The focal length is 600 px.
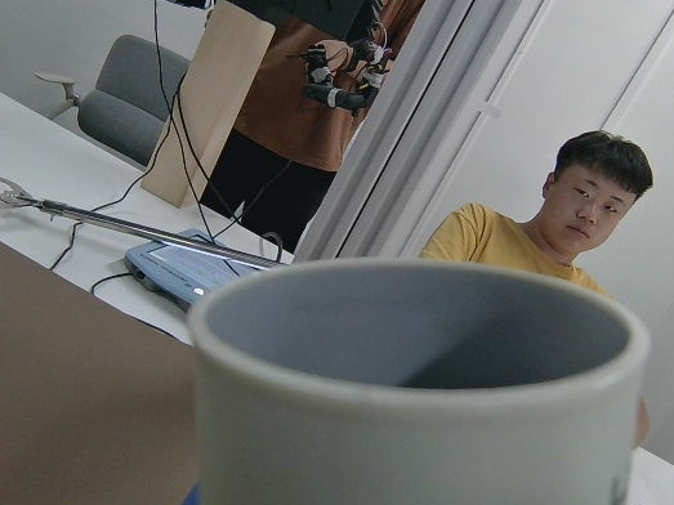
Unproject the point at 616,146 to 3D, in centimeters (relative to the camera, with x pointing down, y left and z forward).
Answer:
(-22.3, -58.6, 123.7)

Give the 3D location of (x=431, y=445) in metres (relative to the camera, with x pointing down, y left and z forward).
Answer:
(0.027, -0.013, 0.085)

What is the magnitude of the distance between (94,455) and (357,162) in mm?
276

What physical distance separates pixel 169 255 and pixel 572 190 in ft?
2.83

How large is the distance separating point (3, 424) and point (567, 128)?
7.326ft

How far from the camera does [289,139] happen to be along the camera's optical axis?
4.959 ft

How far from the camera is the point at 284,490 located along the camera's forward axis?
0.09 metres

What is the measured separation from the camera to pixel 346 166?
0.47 meters

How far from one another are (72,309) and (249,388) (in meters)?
0.49

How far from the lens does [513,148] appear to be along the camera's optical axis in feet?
7.53

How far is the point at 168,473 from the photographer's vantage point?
0.41 m

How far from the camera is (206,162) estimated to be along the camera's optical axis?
118.9 cm

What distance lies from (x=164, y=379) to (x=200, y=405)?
0.42 metres

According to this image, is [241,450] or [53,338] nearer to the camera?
[241,450]

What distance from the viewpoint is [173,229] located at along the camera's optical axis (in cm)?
106.8

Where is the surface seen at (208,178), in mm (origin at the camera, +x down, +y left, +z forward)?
(-148, 257, 1188)

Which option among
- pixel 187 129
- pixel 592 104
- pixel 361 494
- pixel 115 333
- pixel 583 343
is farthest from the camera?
pixel 592 104

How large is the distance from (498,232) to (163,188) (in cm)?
73.8

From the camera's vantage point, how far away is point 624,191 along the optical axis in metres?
1.25

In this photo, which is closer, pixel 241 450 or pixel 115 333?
pixel 241 450

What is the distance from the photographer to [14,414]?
1.302 feet

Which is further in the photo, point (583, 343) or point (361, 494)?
point (583, 343)

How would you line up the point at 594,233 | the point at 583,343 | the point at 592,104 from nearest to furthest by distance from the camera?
1. the point at 583,343
2. the point at 594,233
3. the point at 592,104
